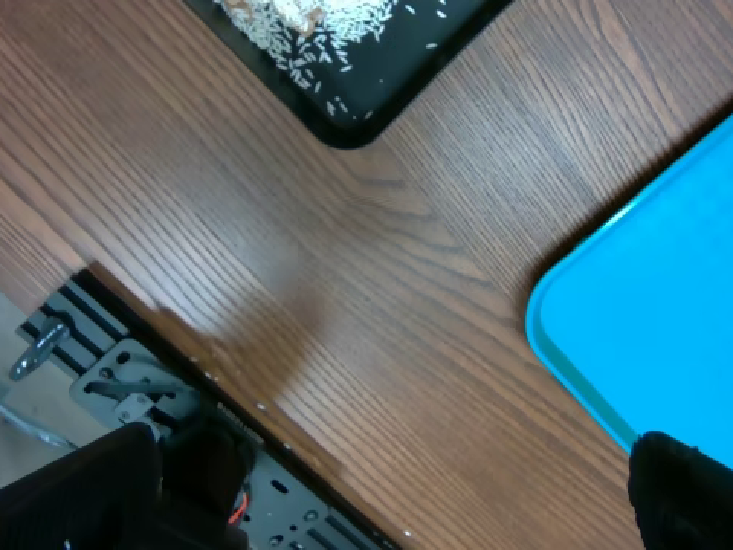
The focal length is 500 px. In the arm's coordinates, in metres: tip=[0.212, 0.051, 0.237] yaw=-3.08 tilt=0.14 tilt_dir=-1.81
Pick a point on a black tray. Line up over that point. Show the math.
Black tray: pixel (393, 61)
Going straight down, the gripper lands at: (381, 209)
Offset right in the image ≈ 0.007 m
Offset up in the image ≈ 0.091 m
Image right, in the arm's axes = (cos(yaw), sin(yaw)) = (cos(-3.08), sin(-3.08)) = (-0.998, -0.062)
Image up, in the arm's axes = (-sin(yaw), cos(yaw)) = (0.062, -0.998)
Move = offset right · image right + offset up · image up = 0.007 · (-0.998, -0.062) + 0.091 · (0.062, -0.998) = (-0.001, -0.091) m
New position = tip + move = (0.212, 0.051) + (-0.001, -0.091) = (0.211, -0.040) m
Distance to move = √((-0.001)² + (-0.091)²) = 0.091 m
Lined up already (within 0.02 m)? 0.091 ≥ 0.02, so no
